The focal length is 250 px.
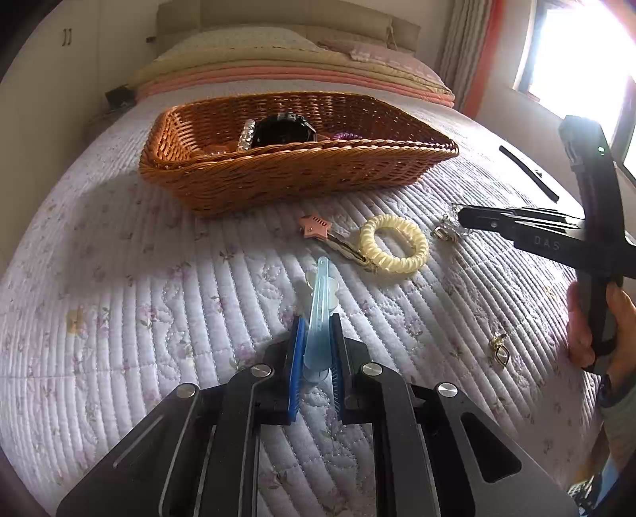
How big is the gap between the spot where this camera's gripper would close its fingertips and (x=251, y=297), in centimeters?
4.1

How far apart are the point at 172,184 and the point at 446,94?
1.682m

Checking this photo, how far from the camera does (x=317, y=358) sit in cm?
11.0

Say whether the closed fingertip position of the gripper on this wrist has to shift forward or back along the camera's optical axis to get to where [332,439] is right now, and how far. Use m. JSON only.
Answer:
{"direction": "back", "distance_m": 0.041}

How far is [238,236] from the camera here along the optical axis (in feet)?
0.543

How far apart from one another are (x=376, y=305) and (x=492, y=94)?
90.11 inches

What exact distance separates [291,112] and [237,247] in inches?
8.15

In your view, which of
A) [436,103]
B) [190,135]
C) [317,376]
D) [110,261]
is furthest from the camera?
[436,103]

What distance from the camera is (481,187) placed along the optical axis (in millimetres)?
296

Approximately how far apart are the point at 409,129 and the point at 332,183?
14.6 cm

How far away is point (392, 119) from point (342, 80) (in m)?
0.924

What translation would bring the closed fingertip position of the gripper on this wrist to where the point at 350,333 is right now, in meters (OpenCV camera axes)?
(0.018, 0.003, -0.002)

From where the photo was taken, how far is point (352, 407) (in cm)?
6.3

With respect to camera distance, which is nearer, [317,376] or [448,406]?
[448,406]

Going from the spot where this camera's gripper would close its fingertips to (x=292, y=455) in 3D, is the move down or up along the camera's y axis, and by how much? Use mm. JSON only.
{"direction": "down", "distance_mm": 50}

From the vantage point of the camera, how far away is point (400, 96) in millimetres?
915

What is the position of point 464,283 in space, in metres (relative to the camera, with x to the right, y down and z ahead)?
(0.111, 0.016, 0.163)

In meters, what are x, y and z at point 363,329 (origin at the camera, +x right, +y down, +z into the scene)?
(0.025, 0.037, 0.131)

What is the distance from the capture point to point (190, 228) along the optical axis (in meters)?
0.164

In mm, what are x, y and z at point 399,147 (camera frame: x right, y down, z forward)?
(62, -87, 164)

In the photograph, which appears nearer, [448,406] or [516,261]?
[448,406]

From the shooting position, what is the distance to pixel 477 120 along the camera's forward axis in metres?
1.510

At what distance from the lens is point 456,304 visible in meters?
0.150

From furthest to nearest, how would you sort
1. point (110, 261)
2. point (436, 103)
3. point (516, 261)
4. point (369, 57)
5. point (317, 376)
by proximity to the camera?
1. point (436, 103)
2. point (369, 57)
3. point (516, 261)
4. point (110, 261)
5. point (317, 376)

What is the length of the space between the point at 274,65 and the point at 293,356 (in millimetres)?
1120

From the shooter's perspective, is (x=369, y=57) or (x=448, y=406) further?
(x=369, y=57)

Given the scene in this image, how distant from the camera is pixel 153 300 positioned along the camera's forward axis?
121 mm
